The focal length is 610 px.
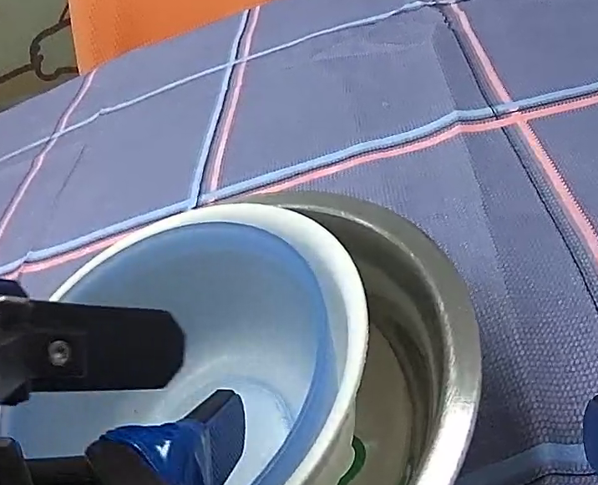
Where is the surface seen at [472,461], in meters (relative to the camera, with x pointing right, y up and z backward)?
(0.044, -0.057, -0.151)

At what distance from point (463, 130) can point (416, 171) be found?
3.2 centimetres

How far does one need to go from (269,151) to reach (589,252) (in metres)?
0.17

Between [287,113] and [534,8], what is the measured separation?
0.16 meters

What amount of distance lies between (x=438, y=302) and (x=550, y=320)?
6.0 cm

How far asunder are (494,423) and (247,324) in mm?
72

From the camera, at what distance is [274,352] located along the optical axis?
16.6 centimetres

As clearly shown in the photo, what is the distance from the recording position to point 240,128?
34.1cm

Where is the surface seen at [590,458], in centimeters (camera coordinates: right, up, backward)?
(5.9, -4.6, -11.4)

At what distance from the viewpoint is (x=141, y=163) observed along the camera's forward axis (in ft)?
1.17

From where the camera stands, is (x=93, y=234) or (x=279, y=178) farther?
(x=93, y=234)

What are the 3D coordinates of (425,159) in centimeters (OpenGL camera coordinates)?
(5.3, 3.6, -26.0)

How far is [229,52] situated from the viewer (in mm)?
441

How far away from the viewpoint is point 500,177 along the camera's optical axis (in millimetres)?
233

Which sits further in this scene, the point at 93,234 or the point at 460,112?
the point at 93,234

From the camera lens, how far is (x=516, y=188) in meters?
0.23

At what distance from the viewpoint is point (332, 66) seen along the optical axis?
0.36 meters

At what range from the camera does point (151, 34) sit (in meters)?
0.91

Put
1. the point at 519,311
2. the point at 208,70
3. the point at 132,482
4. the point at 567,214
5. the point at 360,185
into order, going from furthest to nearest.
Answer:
the point at 208,70
the point at 360,185
the point at 567,214
the point at 519,311
the point at 132,482

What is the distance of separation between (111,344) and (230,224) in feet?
0.16

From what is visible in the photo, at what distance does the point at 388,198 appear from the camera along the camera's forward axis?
9.78 inches

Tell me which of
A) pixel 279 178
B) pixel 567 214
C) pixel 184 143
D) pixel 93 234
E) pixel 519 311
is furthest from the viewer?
pixel 184 143

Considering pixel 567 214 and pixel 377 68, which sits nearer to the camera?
pixel 567 214
